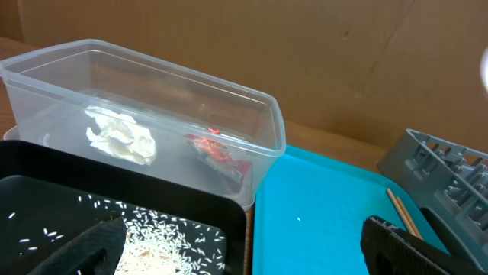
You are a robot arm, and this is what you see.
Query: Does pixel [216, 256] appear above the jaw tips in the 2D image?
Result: No.
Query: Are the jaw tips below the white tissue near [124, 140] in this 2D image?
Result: Yes.
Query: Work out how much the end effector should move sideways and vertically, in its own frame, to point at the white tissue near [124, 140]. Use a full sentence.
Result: Aligning the claw with the white tissue near [124, 140] in the gripper's frame takes 13 centimeters to the left and 5 centimeters down.
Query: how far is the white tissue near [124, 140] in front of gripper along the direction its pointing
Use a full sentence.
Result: The white tissue near [124, 140] lies ahead of the gripper tips, along the gripper axis, by 17 centimeters.
